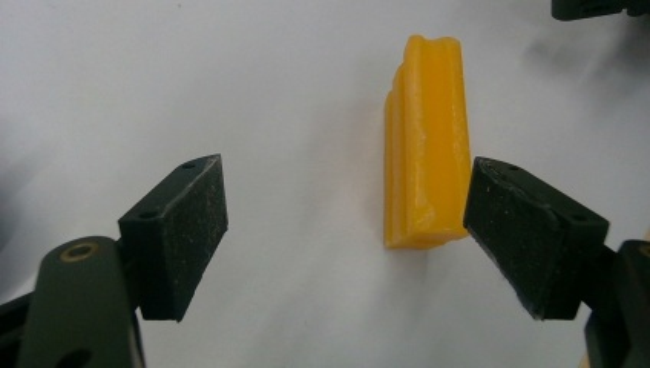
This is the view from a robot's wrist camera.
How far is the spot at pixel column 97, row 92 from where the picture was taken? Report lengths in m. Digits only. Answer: 0.24
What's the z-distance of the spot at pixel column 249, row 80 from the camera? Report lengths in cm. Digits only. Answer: 25
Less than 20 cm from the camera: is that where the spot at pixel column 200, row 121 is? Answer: No.
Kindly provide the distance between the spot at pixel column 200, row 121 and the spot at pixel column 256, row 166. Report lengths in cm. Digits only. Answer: 5
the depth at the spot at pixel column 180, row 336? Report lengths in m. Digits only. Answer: 0.19
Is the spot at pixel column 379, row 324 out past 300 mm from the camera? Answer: No.
